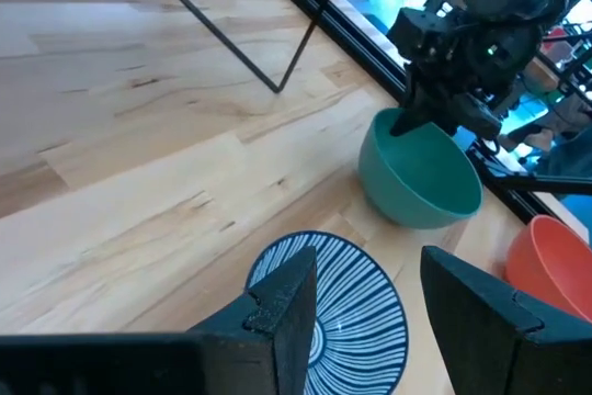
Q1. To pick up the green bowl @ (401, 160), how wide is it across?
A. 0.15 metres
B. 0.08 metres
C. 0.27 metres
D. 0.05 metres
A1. A. 0.15 metres

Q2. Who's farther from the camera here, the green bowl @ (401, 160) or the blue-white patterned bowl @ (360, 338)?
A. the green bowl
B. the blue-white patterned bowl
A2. A. the green bowl

